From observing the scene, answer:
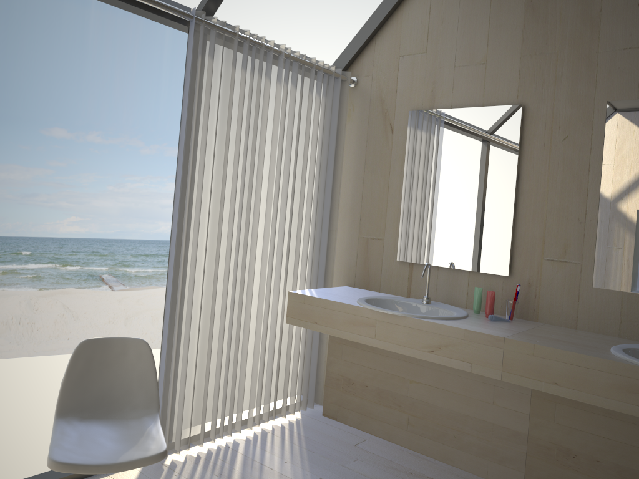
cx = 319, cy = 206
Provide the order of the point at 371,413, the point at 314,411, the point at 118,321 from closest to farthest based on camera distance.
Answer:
the point at 371,413 < the point at 314,411 < the point at 118,321

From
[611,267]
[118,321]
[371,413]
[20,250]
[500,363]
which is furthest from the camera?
[118,321]

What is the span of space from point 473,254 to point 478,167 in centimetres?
46

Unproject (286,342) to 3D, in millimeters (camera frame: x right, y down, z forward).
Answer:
(-191, 778, 3166)

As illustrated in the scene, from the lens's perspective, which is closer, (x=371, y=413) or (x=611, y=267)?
(x=611, y=267)

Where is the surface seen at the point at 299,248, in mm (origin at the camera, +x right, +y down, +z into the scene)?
(-112, 241, 3157)

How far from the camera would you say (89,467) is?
1.72 metres

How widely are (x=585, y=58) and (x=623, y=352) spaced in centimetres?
137

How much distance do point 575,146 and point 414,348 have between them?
123 centimetres

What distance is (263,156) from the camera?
2.90m

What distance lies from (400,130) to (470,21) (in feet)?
2.30

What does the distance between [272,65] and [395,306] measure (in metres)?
1.45

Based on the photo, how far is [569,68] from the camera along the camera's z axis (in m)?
2.67

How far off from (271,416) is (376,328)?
924 mm

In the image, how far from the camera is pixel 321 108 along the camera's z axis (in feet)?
10.7

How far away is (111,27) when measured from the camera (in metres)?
12.2

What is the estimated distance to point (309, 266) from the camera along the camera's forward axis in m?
3.27

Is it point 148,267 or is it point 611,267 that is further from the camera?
point 148,267

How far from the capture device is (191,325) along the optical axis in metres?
2.65

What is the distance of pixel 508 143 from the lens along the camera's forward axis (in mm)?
2814

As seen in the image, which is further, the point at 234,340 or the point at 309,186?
the point at 309,186

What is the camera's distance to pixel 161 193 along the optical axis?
42.2 feet

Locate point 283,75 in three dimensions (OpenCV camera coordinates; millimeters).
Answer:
(-195, -712, 3009)
